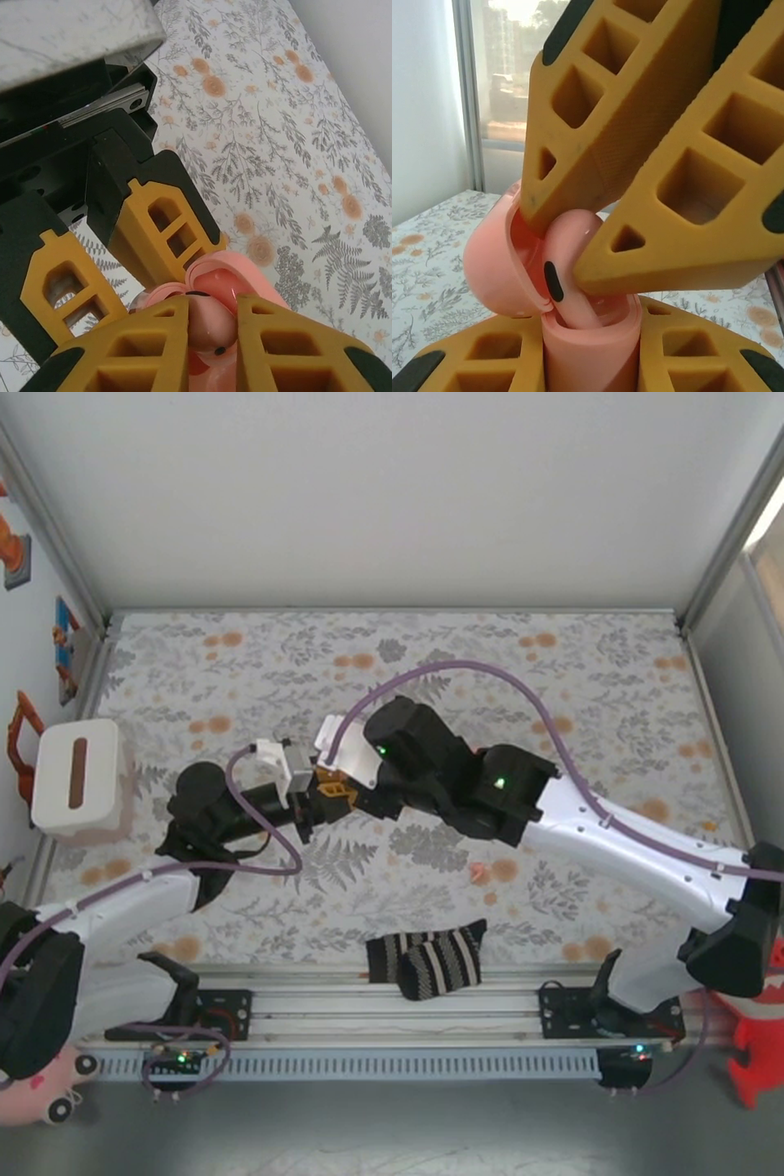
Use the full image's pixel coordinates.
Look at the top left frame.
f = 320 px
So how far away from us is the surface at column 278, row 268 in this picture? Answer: Roughly 423 millimetres
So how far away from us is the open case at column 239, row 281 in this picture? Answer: Roughly 99 millimetres
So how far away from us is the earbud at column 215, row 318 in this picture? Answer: Roughly 87 millimetres
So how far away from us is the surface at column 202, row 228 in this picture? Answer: Roughly 118 millimetres
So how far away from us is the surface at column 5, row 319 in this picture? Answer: Roughly 85 millimetres
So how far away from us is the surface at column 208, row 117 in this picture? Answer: Roughly 474 millimetres
